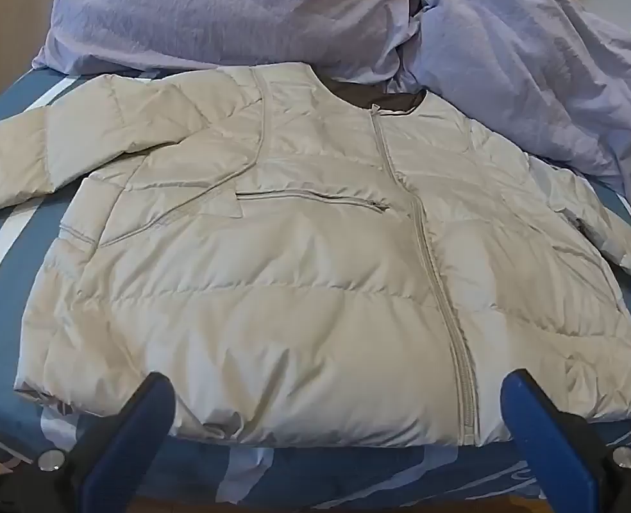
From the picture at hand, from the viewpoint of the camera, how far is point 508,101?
55.9 centimetres

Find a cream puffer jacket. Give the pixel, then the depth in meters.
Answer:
[290,266], 0.256 meters

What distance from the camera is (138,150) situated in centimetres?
34.5

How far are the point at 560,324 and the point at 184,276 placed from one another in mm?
311

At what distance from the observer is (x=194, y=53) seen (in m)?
0.524

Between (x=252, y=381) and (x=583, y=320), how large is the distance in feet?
1.028

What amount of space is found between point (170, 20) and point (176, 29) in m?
0.016

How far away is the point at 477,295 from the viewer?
0.916ft

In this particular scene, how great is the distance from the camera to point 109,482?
0.066 metres

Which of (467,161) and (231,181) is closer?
(231,181)

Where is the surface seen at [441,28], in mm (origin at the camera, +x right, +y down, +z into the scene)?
(193, -361, 522)

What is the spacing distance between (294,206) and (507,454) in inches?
10.06

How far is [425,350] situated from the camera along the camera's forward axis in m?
0.228

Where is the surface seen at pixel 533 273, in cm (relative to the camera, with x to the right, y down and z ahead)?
(20.1, 1.5, 32.4)

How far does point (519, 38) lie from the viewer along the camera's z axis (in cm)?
50.2

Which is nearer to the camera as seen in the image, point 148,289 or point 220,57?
point 148,289

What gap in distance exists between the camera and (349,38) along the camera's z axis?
1.759ft
